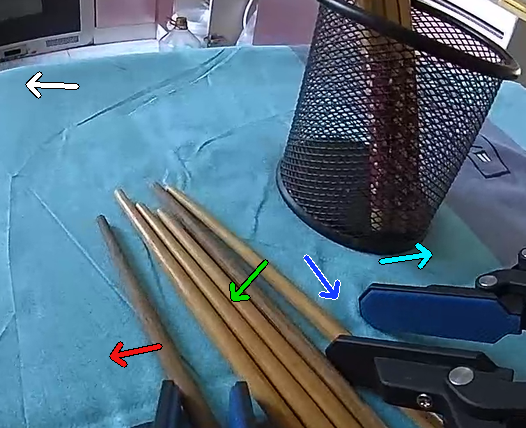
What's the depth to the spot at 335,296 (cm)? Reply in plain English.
Along the camera's viewing axis, the spot at 335,296 is 15.9cm out.
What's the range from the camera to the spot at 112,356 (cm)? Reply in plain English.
The distance from the camera to the spot at 112,356 is 12.2cm.
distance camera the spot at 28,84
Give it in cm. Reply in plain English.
The spot at 28,84 is at a depth of 22.4cm.
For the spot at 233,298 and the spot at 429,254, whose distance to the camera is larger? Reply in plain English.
Looking at the spot at 233,298 and the spot at 429,254, the one further back is the spot at 429,254.
